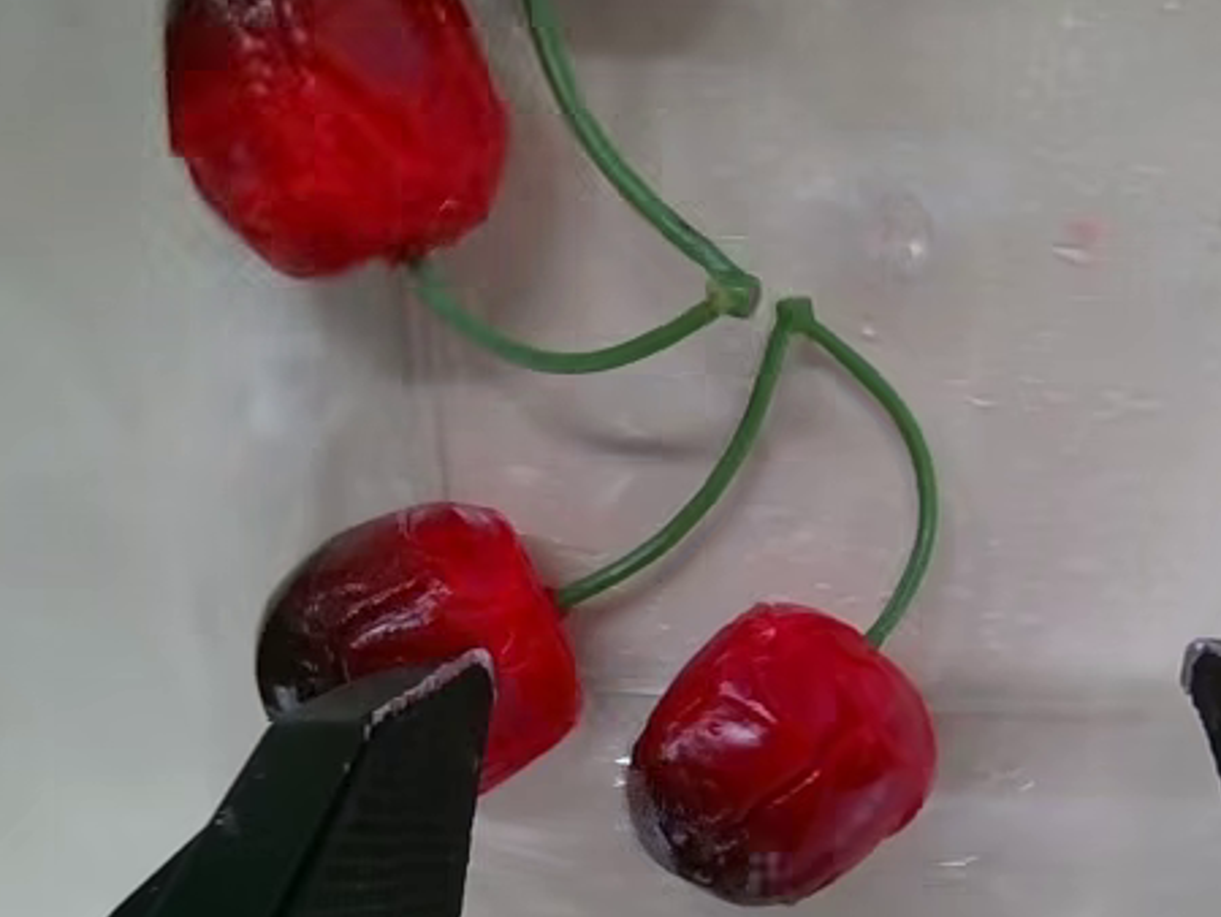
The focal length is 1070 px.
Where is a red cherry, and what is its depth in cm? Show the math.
Location: (788, 747)
Edges: (673, 869), (884, 658)
Apparent span = √((884 - 673)² + (869 - 658)²) = 298 px
Real span ≈ 2.9 cm
Distance from the camera = focal length × real span / apparent span = 1070 × 2.9 / 298 = 10.4 cm
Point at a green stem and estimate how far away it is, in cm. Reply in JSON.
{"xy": [733, 286], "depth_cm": 11.0}
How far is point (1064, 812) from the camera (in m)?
0.122
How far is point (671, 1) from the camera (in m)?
0.103
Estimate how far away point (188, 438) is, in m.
0.117
